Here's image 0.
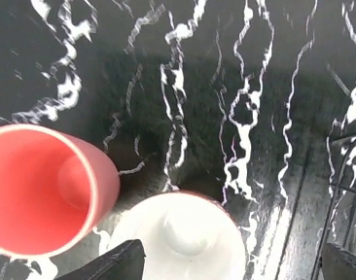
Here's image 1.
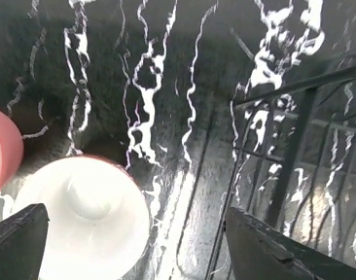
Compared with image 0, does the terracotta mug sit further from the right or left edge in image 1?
right

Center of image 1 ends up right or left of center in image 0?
right

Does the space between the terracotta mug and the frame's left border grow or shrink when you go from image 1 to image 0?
grow

